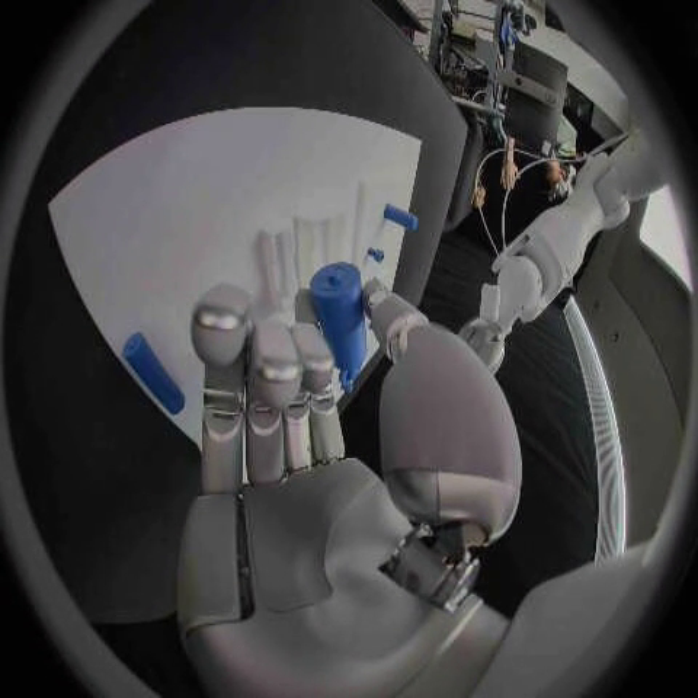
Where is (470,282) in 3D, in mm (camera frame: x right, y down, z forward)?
(1153, -475, 1564)

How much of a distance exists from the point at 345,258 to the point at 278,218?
0.102 metres

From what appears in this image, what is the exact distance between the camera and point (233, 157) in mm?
84

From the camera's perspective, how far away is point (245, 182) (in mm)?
98

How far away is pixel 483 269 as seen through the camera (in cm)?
176.5

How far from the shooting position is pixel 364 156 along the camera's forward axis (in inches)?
6.52

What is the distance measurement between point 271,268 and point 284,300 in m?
0.032

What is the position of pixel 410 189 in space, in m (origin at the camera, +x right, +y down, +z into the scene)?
(0.109, -0.209, 0.276)

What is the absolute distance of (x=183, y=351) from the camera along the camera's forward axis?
10.9 cm

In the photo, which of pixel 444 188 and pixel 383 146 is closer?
pixel 383 146

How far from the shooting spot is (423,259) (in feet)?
1.825

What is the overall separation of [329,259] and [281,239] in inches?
2.59

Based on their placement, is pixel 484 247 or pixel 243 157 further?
pixel 484 247

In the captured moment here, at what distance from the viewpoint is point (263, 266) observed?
0.139 m

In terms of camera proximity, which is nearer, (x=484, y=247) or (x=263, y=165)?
(x=263, y=165)

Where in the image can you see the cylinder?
(338, 311)

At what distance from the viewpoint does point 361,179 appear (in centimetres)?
17.8
